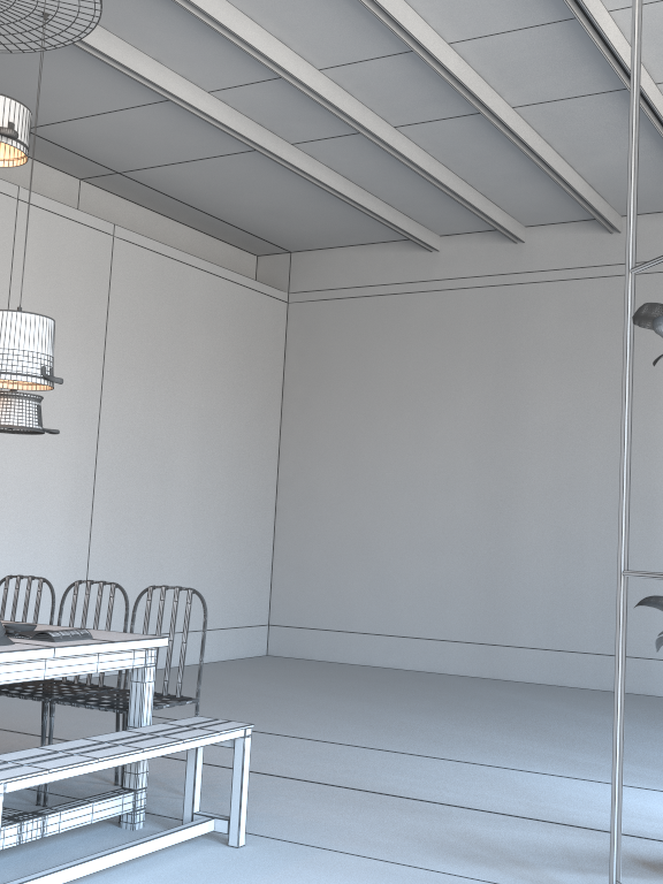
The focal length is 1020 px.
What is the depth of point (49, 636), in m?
4.115
